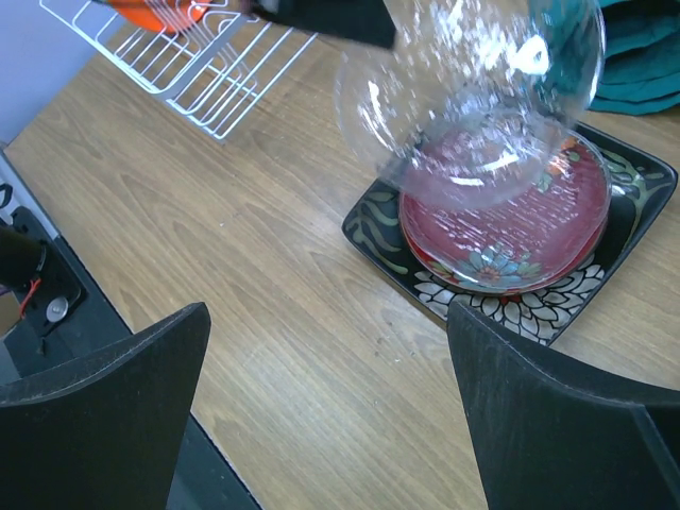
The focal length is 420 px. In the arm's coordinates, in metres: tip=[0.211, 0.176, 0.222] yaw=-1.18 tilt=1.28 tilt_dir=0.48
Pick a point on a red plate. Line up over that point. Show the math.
Red plate: pixel (531, 227)
Where the gripper would land: (412, 377)
Gap right in the image ≈ 0.103 m
Gap up in the image ≈ 0.100 m
Image right, in the arm's axes = (cos(yaw), sin(yaw)) = (cos(-1.18), sin(-1.18)) = (0.381, -0.925)
Image up, in the arm's axes = (-sin(yaw), cos(yaw)) = (0.925, 0.381)
Move = gap right × image right + gap up × image up = 0.103 × (0.381, -0.925) + 0.100 × (0.925, 0.381) = (0.132, -0.057) m
Target = tip + move = (0.211, 0.176) + (0.132, -0.057) = (0.343, 0.119) m
Length of the move = √(0.132² + (-0.057)²) = 0.144 m
Already lined up (within 0.02 m)? 0.144 ≥ 0.02, so no
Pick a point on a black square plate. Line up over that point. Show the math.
Black square plate: pixel (374, 225)
Where the gripper would land: (412, 377)
Gap right in the image ≈ -0.020 m
Gap up in the image ≈ 0.127 m
Image right, in the arm's axes = (cos(yaw), sin(yaw)) = (cos(-1.18), sin(-1.18)) = (0.381, -0.925)
Image up, in the arm's axes = (-sin(yaw), cos(yaw)) = (0.925, 0.381)
Move = gap right × image right + gap up × image up = -0.020 × (0.381, -0.925) + 0.127 × (0.925, 0.381) = (0.110, 0.067) m
Target = tip + move = (0.211, 0.176) + (0.110, 0.067) = (0.321, 0.243) m
Length of the move = √(0.110² + 0.067²) = 0.129 m
Already lined up (within 0.02 m)? 0.129 ≥ 0.02, so no
